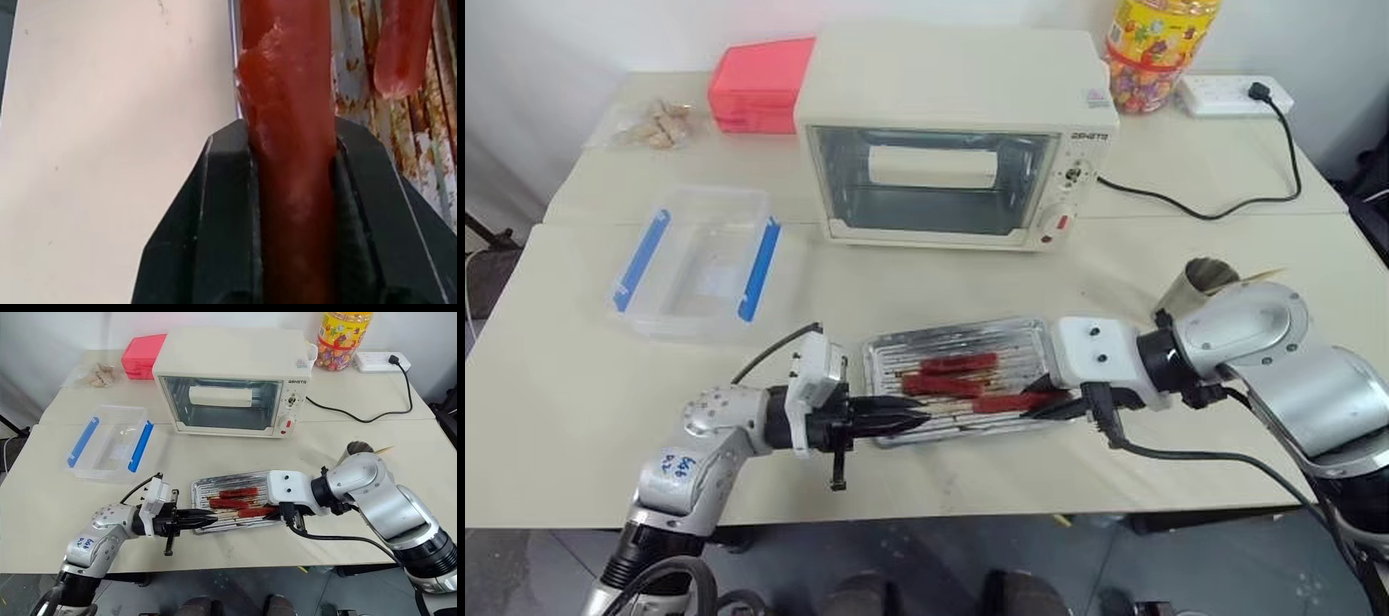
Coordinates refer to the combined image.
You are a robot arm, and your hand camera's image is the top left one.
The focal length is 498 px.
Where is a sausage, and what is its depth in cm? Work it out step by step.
Position in the image: (283, 105)
Edges: (248, 123), (335, 119)
Apparent size = sqrt((335 - 248)**2 + (123 - 119)**2) = 87 px
Real size ~ 1.4 cm
Depth = focal length * real size / apparent size = 498 * 1.4 / 87 = 8.0 cm
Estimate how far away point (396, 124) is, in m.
0.18
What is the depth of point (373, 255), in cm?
6.0
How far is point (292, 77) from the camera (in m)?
0.08
